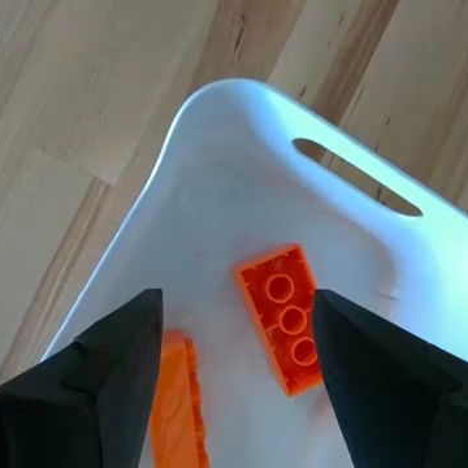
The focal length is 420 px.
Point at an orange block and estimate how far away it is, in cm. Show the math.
Location: (276, 281)
Edges: (265, 254), (317, 384)
Apparent size = √((317 − 265)² + (384 − 254)²) = 140 px
Physical size ≈ 6.5 cm
Depth = focal length × physical size ÷ apparent size = 420 × 6.5 ÷ 140 = 19.5 cm
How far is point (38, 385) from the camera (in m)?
0.06
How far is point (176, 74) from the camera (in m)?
0.20
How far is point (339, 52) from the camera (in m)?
0.21
